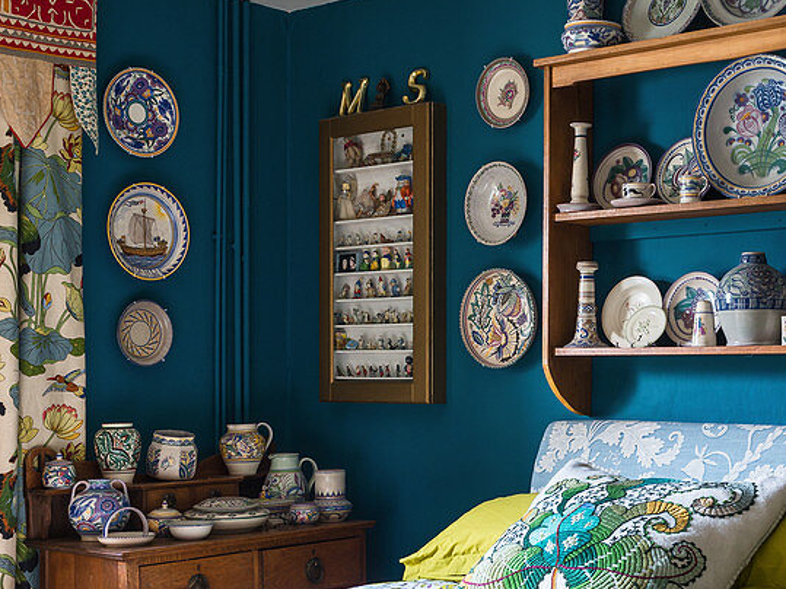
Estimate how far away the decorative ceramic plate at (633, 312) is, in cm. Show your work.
Endpoints: (633, 275), (633, 347)
Actual span ≈ 21.1 cm
Apparent span = 347 − 275 = 72 px
Focal length ≈ 1330 px
Distance from the camera = focal length × actual span / apparent span = 1330 × 21.1 / 72 = 389.8 cm
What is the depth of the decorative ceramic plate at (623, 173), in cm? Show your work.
Endpoints: (625, 144), (625, 206)
Actual span ≈ 18.2 cm
Apparent span = 206 − 144 = 62 px
Distance from the camera = focal length × actual span / apparent span = 1330 × 18.2 / 62 = 390.4 cm
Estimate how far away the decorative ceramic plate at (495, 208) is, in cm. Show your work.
Endpoints: (495, 161), (495, 246)
Actual span ≈ 27.1 cm
Apparent span = 246 − 161 = 85 px
Distance from the camera = focal length × actual span / apparent span = 1330 × 27.1 / 85 = 424.0 cm
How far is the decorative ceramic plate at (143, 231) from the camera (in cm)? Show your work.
Endpoints: (148, 183), (148, 280)
Actual span ≈ 32.2 cm
Apparent span = 280 − 183 = 97 px
Distance from the camera = focal length × actual span / apparent span = 1330 × 32.2 / 97 = 441.5 cm
